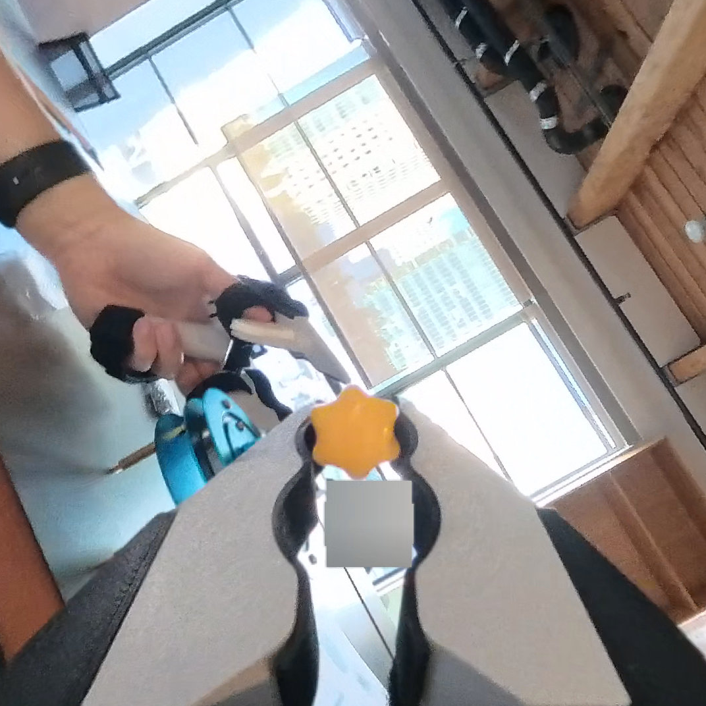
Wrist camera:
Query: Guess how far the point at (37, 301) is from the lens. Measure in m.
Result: 0.333 m
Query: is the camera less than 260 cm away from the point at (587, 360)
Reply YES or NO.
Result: NO
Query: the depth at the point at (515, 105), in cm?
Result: 415.4 cm
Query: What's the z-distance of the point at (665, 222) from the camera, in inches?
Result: 133.3 in
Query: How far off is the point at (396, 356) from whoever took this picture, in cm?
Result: 408.7 cm
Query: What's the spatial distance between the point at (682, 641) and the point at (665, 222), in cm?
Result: 389.0 cm
